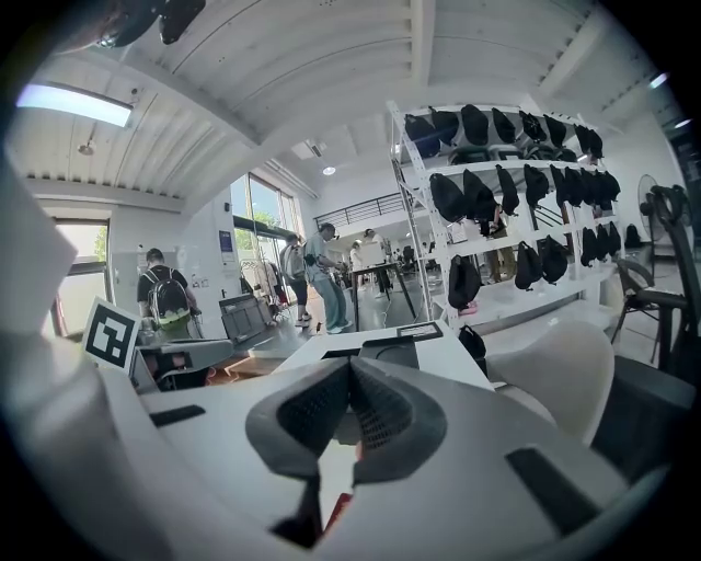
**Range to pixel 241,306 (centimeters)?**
The camera is 247.1 centimeters from pixel 241,306.

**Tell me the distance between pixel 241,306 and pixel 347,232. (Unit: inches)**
Estimated: 146.9 inches.

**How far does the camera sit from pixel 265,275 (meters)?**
Estimated at 3.374 meters.

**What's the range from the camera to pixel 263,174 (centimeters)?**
I'd estimate 415.2 centimeters.

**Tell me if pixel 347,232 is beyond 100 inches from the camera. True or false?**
True

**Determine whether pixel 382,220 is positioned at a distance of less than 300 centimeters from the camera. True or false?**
False

